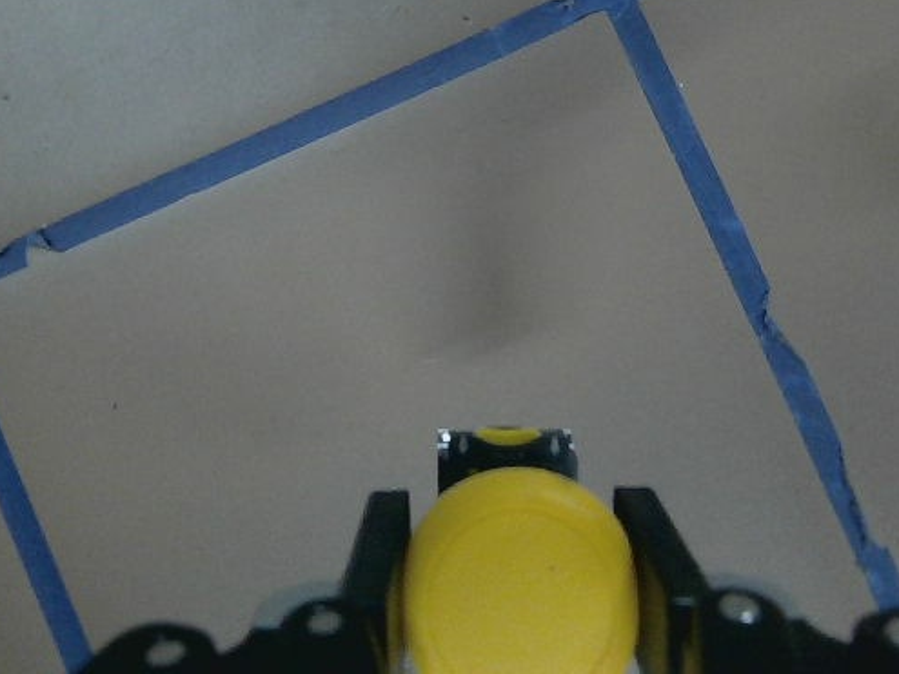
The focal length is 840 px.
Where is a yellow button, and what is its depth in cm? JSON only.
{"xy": [522, 578], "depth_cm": 13.9}
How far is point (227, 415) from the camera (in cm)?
26.8
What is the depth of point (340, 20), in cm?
26.9
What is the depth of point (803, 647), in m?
0.110
